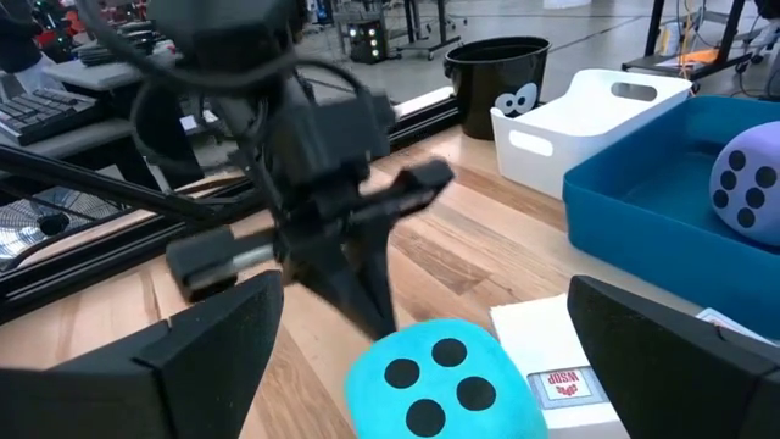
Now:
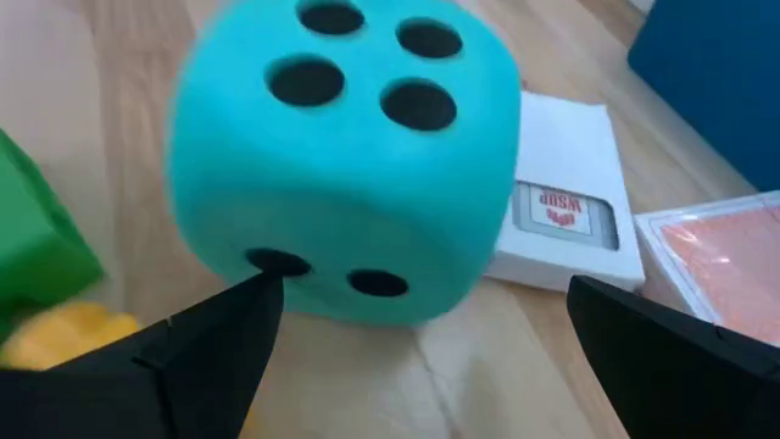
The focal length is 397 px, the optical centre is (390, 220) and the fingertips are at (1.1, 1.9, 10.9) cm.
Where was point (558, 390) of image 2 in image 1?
out of view
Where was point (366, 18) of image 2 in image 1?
[415, 360]
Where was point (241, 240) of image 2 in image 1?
out of view
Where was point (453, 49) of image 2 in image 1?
[464, 351]
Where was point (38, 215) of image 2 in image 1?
out of view
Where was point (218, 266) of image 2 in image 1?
out of view
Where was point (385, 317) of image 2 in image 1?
out of view
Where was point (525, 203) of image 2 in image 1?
[541, 388]
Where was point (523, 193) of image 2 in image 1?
[537, 381]
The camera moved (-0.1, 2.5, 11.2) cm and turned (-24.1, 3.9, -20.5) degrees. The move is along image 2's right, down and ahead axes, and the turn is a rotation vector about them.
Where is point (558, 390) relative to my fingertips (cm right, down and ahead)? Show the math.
Match in image 1: out of view, so can't triangulate
Depth by eye ≈ 13.9 cm
Right of the camera = (x - centre x) * depth / focal length = (558 - 390) * 13.9 / 397 = 5.9 cm
Down from the camera = (y - centre y) * depth / focal length = (390 - 220) * 13.9 / 397 = 6.0 cm
From the fingertips = (right, down, depth) - fingertips = (5.9, 6.0, 13.9) - (1.1, 1.9, 10.9) = (4.8, 4.1, 3.0) cm
Would the fingertips close on that exact spot? no
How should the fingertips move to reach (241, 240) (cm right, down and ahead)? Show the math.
Match in image 1: out of view, so can't triangulate
Depth by eye ≈ 9.8 cm
Right of the camera = (x - centre x) * depth / focal length = (241 - 390) * 9.8 / 397 = -3.7 cm
Down from the camera = (y - centre y) * depth / focal length = (240 - 220) * 9.8 / 397 = 0.5 cm
From the fingertips = (right, down, depth) - fingertips = (-3.7, 0.5, 9.8) - (1.1, 1.9, 10.9) = (-4.8, -1.4, -1.1) cm
Would the fingertips close on that exact spot? maybe
